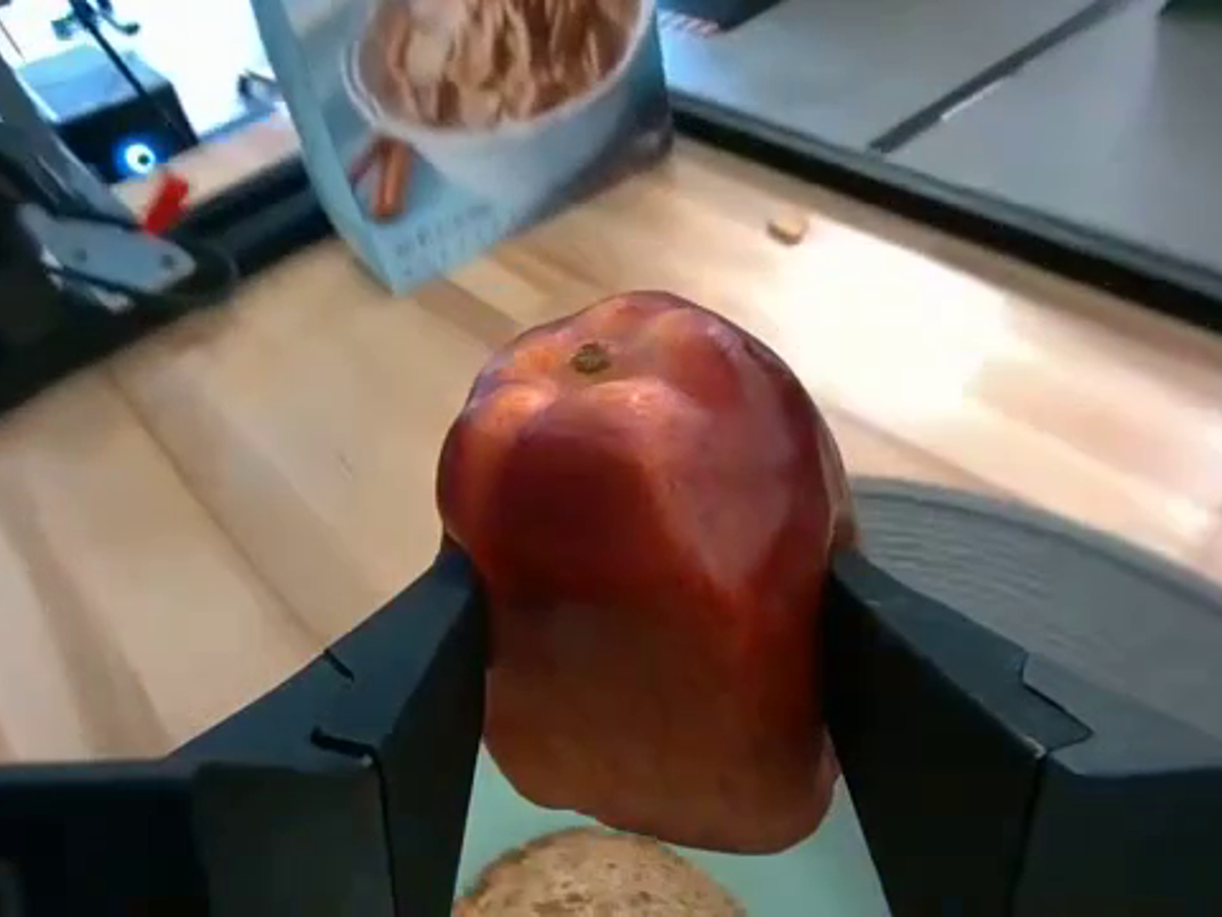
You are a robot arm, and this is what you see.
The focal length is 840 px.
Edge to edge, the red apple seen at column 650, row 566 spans 4.1 cm.
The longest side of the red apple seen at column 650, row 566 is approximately 7.0 cm.
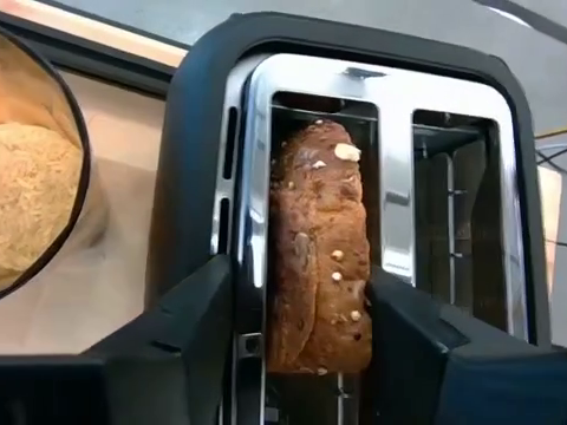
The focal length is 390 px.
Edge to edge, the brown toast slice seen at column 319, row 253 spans 2.3 cm.
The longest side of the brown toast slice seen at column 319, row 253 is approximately 6.7 cm.
